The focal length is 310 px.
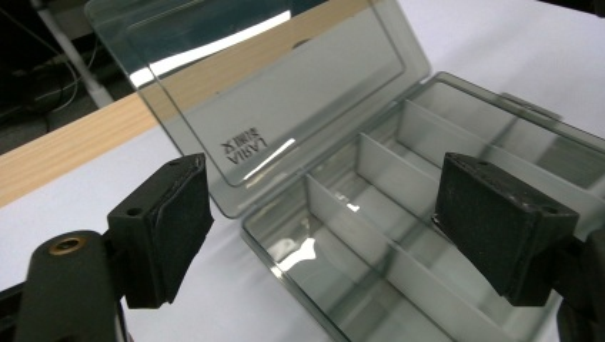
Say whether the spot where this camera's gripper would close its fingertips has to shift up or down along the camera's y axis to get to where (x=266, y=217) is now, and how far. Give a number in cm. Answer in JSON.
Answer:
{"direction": "down", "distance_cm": 2.5}

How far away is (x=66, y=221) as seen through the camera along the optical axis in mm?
222

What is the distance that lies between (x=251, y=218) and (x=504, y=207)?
0.414ft

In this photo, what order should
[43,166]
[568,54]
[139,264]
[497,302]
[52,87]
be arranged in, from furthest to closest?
[52,87], [568,54], [43,166], [497,302], [139,264]

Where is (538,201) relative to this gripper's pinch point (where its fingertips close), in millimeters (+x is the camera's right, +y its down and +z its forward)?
(41, 5, -46)

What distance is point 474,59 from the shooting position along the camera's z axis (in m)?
0.319

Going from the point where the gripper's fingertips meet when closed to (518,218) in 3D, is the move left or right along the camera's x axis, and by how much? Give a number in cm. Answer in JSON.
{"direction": "right", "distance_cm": 3.6}

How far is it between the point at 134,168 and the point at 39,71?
1746 mm

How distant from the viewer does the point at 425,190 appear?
0.184 metres

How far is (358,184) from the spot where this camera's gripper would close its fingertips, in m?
0.119

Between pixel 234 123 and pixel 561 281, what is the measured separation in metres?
0.157

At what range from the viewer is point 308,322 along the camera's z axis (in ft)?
0.561

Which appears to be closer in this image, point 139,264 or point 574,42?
point 139,264

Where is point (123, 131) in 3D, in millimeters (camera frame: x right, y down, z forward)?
(-180, -40, 311)

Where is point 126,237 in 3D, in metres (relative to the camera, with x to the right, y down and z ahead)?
(-0.038, 0.014, 0.067)

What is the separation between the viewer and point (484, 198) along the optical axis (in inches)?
2.96

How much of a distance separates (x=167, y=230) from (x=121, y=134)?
28.2 cm

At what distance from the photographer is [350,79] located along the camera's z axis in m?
0.218

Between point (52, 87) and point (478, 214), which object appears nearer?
point (478, 214)

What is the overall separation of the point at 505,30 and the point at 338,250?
0.335 metres

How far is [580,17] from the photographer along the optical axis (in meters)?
0.360

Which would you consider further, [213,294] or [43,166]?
[43,166]

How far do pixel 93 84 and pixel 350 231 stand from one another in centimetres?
153.6

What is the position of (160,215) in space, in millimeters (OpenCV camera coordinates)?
(-32, 10, 70)

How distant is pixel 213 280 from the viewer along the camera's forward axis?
0.622 feet

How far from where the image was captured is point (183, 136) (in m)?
0.167

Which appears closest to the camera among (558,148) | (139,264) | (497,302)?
(139,264)
